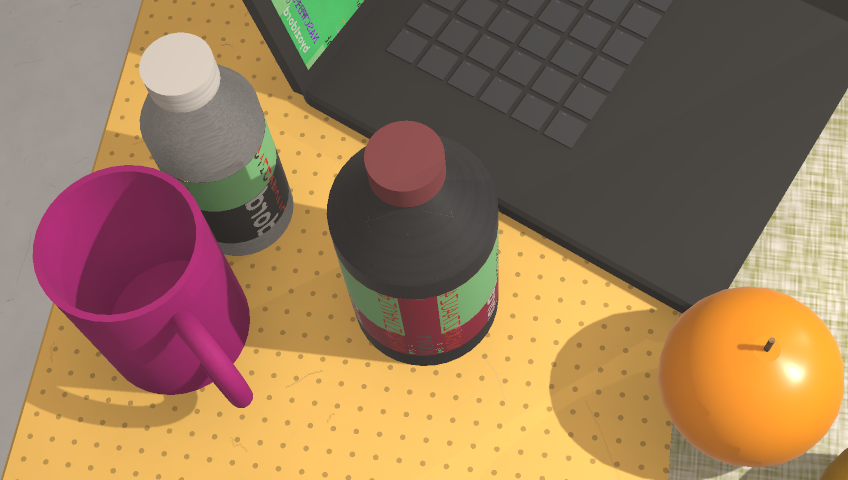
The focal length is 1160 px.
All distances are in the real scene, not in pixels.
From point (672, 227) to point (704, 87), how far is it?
0.08 m

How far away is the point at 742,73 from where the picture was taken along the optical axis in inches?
23.05

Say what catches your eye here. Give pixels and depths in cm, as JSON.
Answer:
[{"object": "mug", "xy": [131, 264], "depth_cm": 55.6}]

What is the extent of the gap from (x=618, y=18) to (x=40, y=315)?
33.08 inches

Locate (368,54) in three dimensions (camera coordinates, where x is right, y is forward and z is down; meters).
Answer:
(-0.029, 0.603, -0.096)

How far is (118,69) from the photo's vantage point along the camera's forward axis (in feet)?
4.49

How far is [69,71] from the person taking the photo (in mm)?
1371

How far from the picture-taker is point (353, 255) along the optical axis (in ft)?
1.50

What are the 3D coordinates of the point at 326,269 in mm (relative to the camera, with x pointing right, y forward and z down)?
(-48, 567, 14)

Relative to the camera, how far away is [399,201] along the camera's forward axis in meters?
0.43

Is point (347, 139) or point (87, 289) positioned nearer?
point (87, 289)

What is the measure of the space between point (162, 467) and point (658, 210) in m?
0.26

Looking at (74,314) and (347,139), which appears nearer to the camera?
(74,314)

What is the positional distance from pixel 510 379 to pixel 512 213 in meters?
0.08

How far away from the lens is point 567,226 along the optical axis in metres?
0.56

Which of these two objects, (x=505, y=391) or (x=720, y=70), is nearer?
(x=505, y=391)

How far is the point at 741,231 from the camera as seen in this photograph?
54.9cm

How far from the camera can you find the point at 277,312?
1.835ft
